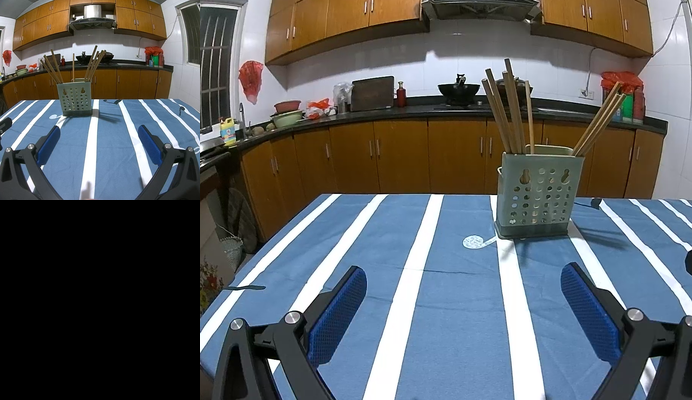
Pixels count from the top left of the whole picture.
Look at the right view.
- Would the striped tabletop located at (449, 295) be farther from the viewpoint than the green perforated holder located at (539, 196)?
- no
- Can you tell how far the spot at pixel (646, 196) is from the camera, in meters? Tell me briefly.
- Relative to the camera, the spot at pixel (646, 196) sits at a depth of 1.471m.
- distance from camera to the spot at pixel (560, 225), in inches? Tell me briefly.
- The spot at pixel (560, 225) lies at roughly 14.3in from the camera.
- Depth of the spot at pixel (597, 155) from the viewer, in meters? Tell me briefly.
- The estimated depth of the spot at pixel (597, 155) from the camera is 1.400m.
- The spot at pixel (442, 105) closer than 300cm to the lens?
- yes
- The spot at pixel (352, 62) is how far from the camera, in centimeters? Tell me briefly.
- The spot at pixel (352, 62) is at a depth of 179.1cm.
